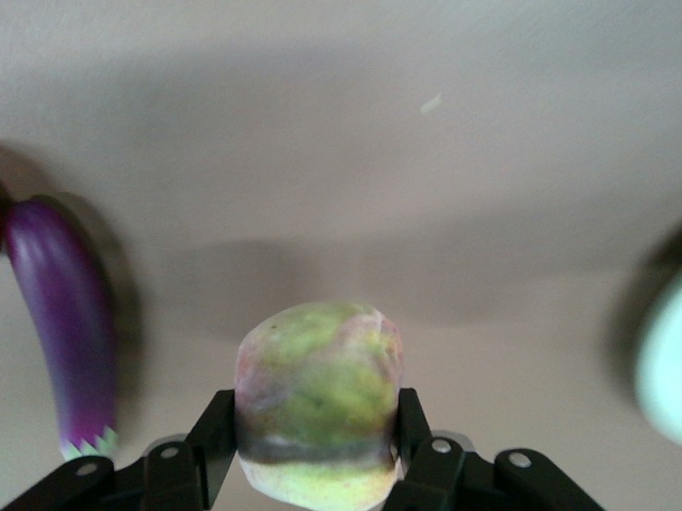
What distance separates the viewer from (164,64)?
20.3 cm

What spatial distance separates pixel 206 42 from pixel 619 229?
9.80 inches

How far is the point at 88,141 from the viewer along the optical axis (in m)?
0.223

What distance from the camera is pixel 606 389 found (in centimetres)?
30.2

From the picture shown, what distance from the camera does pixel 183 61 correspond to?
0.203 meters

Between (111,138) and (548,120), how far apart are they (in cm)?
23.3

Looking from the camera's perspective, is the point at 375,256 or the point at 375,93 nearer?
the point at 375,93

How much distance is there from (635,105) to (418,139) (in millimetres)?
111

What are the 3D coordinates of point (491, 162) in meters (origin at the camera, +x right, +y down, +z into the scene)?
(0.081, -0.052, 0.224)

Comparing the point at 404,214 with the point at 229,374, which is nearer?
the point at 404,214

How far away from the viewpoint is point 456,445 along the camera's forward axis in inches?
4.46

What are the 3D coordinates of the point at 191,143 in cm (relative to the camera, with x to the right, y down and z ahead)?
(-8.2, -6.2, 22.2)

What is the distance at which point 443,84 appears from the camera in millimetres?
205

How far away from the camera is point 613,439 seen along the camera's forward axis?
329 millimetres

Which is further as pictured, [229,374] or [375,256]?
[229,374]

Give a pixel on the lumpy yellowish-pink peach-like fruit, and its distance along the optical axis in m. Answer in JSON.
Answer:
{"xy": [319, 399], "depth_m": 0.133}

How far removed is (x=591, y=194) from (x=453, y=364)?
0.469ft

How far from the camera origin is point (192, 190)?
23.5cm
